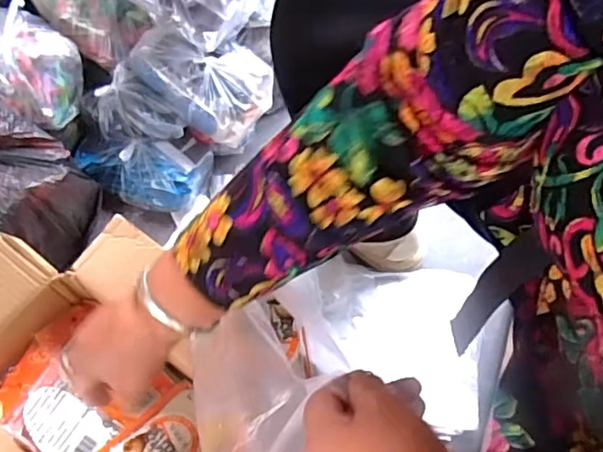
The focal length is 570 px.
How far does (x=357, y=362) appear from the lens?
73.2cm

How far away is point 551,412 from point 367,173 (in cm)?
17.9

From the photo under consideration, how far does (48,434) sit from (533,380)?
0.464 meters

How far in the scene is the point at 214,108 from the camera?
2.430 ft

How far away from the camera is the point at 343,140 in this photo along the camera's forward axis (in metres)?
0.320

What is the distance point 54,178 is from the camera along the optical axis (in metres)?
0.680

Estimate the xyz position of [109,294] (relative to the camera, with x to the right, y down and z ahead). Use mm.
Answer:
(-193, 69, 556)

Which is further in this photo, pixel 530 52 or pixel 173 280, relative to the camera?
pixel 173 280

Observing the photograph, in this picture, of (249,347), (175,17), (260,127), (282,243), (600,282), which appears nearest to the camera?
(600,282)

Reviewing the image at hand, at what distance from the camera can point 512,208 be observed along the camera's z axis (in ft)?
1.363

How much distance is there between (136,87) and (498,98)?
60.8 cm

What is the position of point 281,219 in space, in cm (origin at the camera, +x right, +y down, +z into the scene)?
(-1.2, -0.3, 33.6)

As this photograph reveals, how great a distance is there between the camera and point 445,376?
731 millimetres

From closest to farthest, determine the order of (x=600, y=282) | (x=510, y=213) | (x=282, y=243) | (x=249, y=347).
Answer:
(x=600, y=282)
(x=282, y=243)
(x=510, y=213)
(x=249, y=347)

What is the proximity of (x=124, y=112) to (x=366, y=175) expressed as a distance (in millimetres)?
521

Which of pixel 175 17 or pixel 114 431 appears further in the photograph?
pixel 175 17

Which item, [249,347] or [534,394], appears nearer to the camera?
[534,394]

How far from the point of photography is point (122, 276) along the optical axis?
0.564 meters

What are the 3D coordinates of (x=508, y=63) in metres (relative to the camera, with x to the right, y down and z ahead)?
(0.084, -0.066, 0.250)

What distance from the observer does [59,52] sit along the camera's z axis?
75.0cm

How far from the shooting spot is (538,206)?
0.895ft

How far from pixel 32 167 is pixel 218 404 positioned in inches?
15.65

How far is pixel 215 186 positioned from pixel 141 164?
0.367 ft
